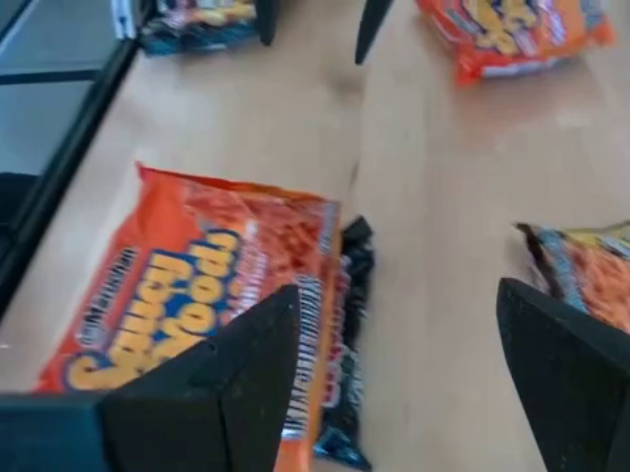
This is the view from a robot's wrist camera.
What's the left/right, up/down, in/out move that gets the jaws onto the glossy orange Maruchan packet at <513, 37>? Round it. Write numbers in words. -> right eleven centimetres / up eight centimetres / forward twenty-four centimetres
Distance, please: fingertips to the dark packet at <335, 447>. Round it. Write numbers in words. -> twelve centimetres
